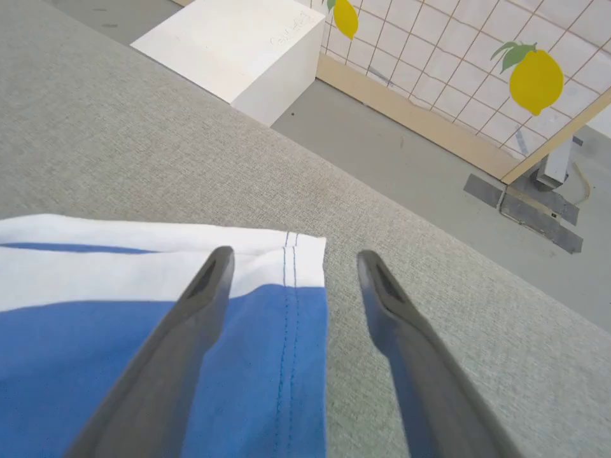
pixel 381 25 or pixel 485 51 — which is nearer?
pixel 485 51

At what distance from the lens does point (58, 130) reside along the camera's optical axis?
17.3 cm

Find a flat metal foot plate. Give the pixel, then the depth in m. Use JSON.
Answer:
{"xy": [525, 213], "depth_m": 0.668}

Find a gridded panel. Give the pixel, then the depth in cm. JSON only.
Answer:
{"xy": [449, 58], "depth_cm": 53.4}

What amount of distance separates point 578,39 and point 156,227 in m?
0.572

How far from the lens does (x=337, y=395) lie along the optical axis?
136 mm

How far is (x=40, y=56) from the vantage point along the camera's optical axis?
0.199 metres

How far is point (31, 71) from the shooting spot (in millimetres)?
191

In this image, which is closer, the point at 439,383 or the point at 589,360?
the point at 439,383

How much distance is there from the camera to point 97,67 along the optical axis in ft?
0.668

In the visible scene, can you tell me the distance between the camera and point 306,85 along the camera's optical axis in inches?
28.04

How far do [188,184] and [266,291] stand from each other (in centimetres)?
7.8

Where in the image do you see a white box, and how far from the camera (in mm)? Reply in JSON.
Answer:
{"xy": [232, 47], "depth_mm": 533}

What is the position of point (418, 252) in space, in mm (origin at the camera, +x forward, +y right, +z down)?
(181, 63, 13)

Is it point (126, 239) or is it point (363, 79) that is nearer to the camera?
point (126, 239)

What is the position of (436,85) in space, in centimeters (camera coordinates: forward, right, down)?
(58.1, 23.7, -26.0)

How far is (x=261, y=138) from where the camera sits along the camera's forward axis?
0.658ft

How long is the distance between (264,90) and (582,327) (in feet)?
1.745

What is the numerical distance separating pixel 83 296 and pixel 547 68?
2.037ft

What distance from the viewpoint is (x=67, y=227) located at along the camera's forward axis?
0.469 feet
